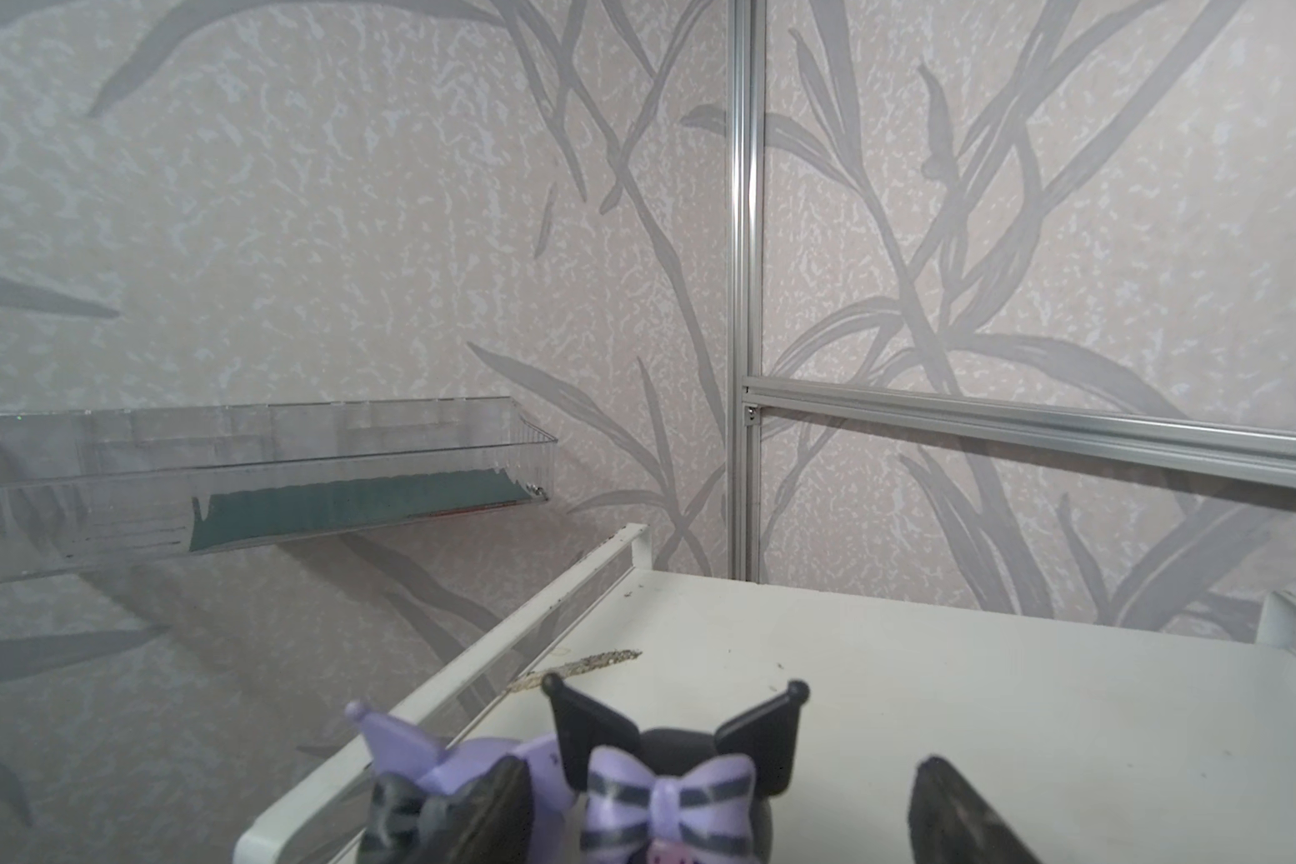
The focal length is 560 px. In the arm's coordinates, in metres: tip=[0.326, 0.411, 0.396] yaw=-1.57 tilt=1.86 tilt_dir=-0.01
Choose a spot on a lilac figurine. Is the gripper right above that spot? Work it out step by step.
Lilac figurine: pixel (425, 773)
Going straight down, the gripper lands at: (706, 786)
Error right in the picture ≈ -0.059 m
Error up in the picture ≈ 0.022 m
Picture right, in the arm's axes = (cos(yaw), sin(yaw)) = (cos(-1.57), sin(-1.57)) = (0.001, -1.000)
Picture up, in the arm's axes = (-sin(yaw), cos(yaw)) = (1.000, 0.001)
Move = error right · picture right + error up · picture up = -0.059 · (0.001, -1.000) + 0.022 · (1.000, 0.001) = (0.022, 0.059) m
Goal = tip + move = (0.326, 0.411) + (0.022, 0.059) = (0.348, 0.470) m
Length of the move = √(0.022² + 0.059²) = 0.063 m
Lined up (within 0.02 m)? 0.063 ≥ 0.02, so no
